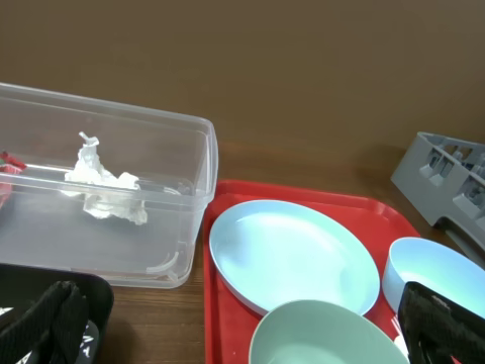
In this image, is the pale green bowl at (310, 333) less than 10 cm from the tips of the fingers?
No
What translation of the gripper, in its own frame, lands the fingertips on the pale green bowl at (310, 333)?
Right by 5.6 cm, then down by 15.6 cm, then forward by 11.6 cm
